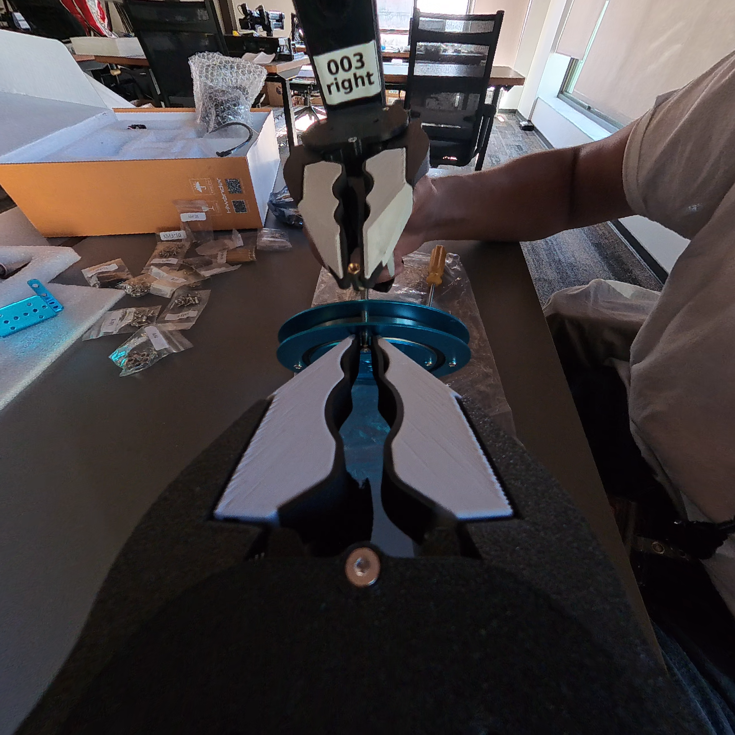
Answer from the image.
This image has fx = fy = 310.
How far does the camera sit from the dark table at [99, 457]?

About 21.0cm from the camera.

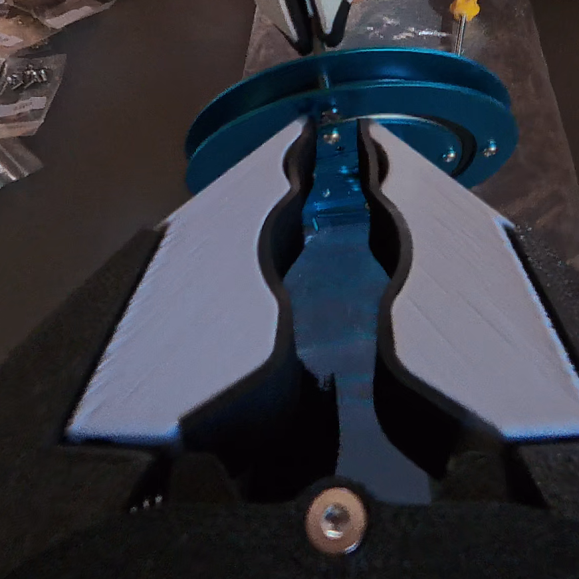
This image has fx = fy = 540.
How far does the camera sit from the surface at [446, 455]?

About 7.5cm from the camera.

